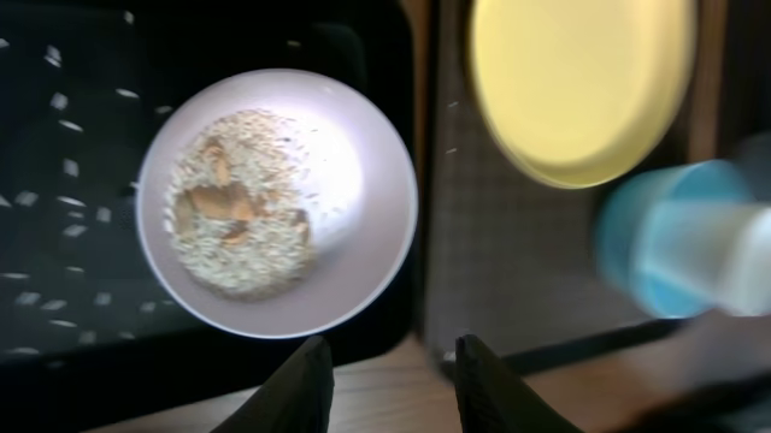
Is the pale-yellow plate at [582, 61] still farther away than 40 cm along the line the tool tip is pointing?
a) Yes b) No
b
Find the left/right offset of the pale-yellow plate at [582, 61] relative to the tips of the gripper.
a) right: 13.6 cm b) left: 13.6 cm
a
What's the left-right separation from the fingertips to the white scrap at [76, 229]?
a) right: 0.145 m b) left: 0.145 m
b
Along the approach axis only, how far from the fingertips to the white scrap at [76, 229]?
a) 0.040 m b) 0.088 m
b
